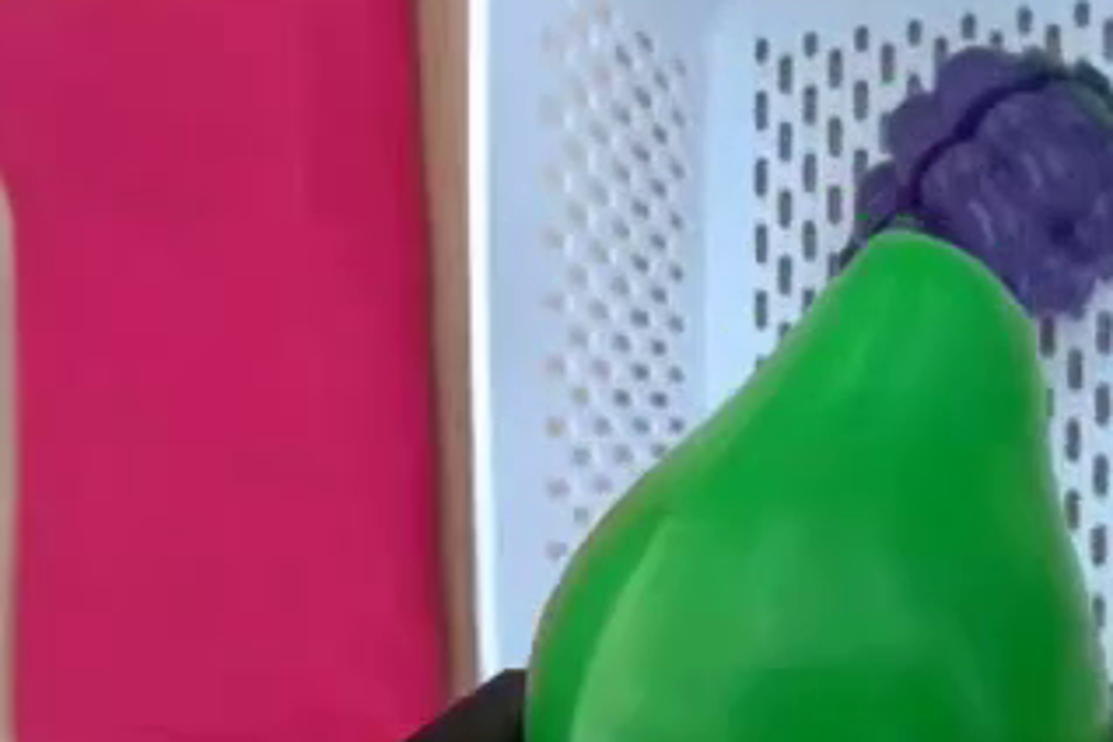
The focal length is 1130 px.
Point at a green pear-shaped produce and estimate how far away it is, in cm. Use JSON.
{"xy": [824, 740], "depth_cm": 7.1}
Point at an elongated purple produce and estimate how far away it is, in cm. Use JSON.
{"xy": [1009, 176], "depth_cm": 19.3}
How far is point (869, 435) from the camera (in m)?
0.075
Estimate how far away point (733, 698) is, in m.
0.072
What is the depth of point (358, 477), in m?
0.280
